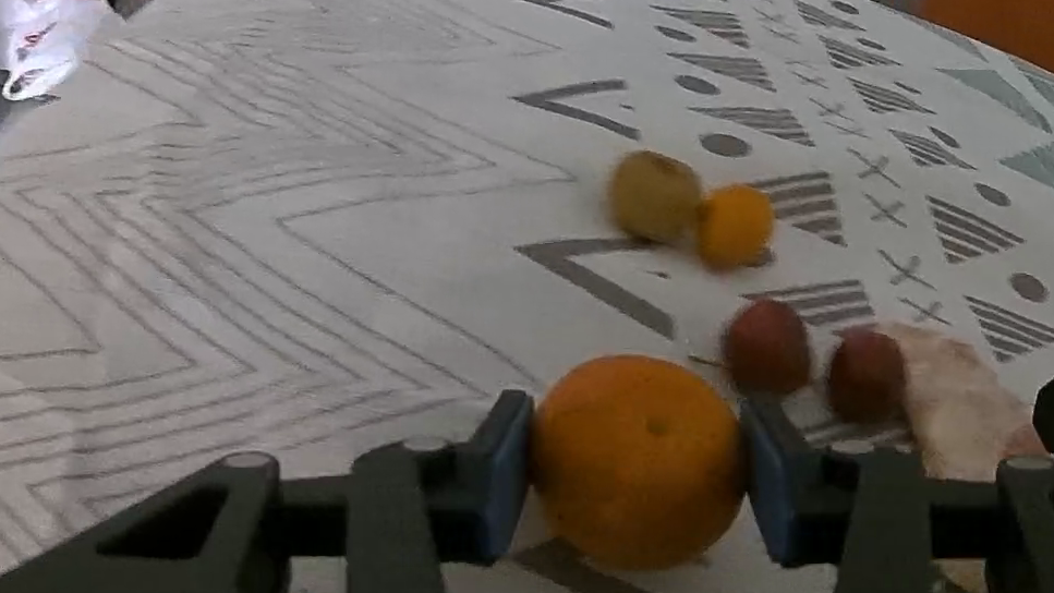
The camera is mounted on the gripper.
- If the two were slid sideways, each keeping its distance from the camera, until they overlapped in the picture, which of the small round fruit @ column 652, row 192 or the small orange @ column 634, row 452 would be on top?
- The small orange
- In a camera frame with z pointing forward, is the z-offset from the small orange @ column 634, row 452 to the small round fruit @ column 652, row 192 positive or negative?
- Positive
